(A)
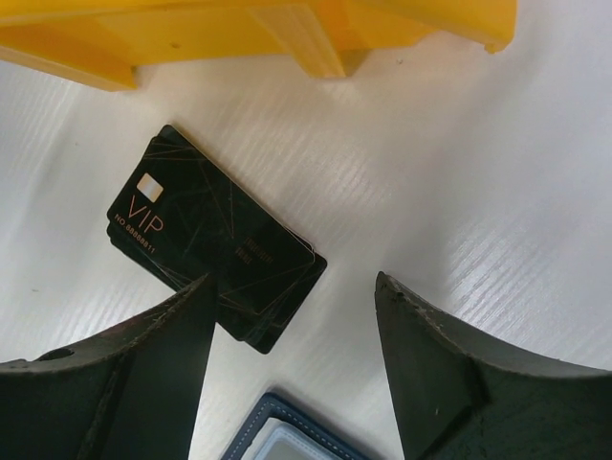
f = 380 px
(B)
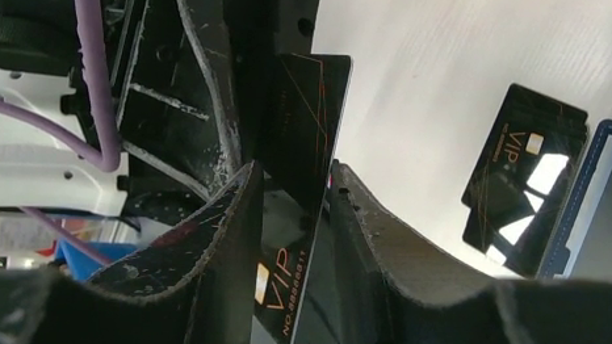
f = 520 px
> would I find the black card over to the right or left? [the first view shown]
left
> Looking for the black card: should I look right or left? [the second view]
right
